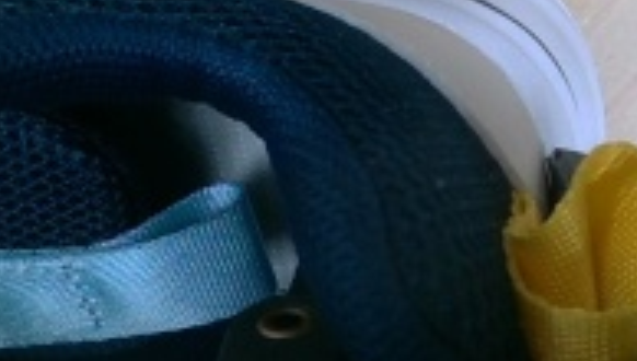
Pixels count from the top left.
Operator: Can you estimate how far the point at (x=346, y=234) is from the point at (x=27, y=54)? Give it in centimeters. Round it. Tell me briefly.
Robot: Roughly 4cm in a straight line.
Operator: What's the camera's distance to the point at (x=402, y=83)? Give it in centimeters. Round it. Answer in a sentence.
Robot: I'd estimate 8cm.
Operator: Where along the depth axis is the point at (x=264, y=70), counting from the camera? Give it in centimeters. Round it. Answer in a sentence.
Robot: The point at (x=264, y=70) sits about 8cm away.
Operator: Quick one: depth of the point at (x=352, y=339)? Give it in centimeters. Round it. Tell me briefly.
Robot: Approximately 7cm.
Operator: Give me the depth of the point at (x=490, y=283). Give it in centimeters. Round it. Answer in a sentence.
Robot: That's 7cm.
Operator: At what distance from the camera does the point at (x=280, y=93) appear? Give it in centimeters. Round it. Tell me briefly.
Robot: About 7cm.
Operator: If you stretched a string from the point at (x=402, y=83) straight to the point at (x=352, y=339), how long would it be? Give it in centimeters. Round it. Tell me briefly.
Robot: Approximately 3cm.
